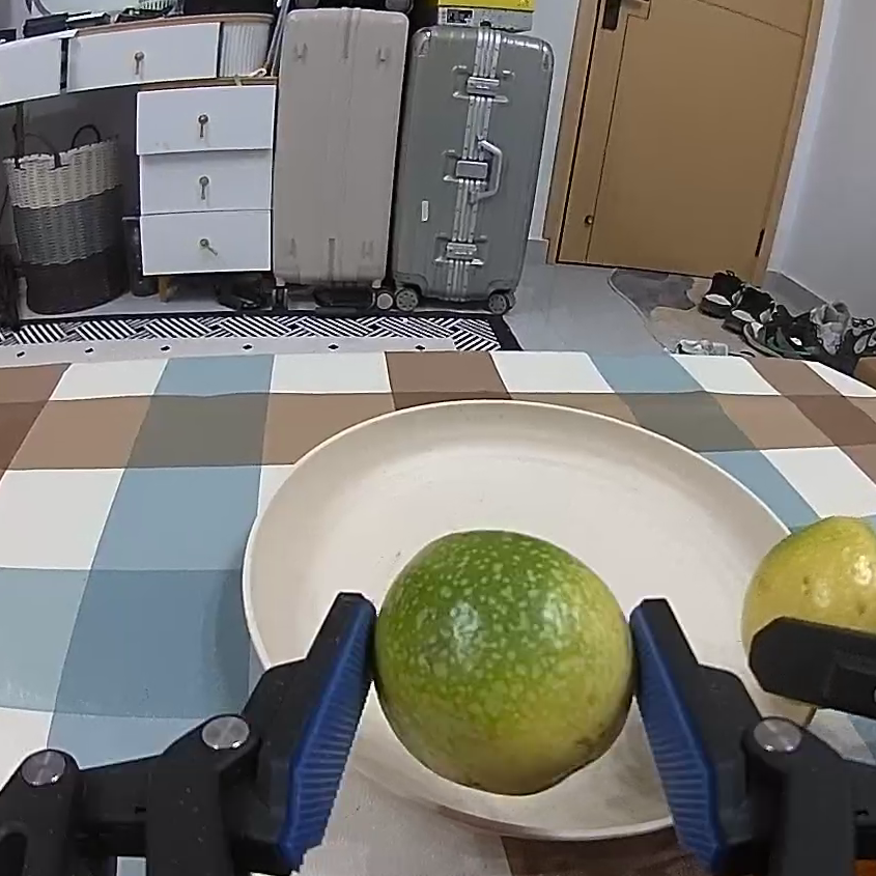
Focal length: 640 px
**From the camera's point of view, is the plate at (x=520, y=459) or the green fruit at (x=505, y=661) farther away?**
the plate

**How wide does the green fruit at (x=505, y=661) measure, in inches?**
about 1.7 in

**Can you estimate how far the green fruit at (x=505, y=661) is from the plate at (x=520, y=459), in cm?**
about 22.4 cm

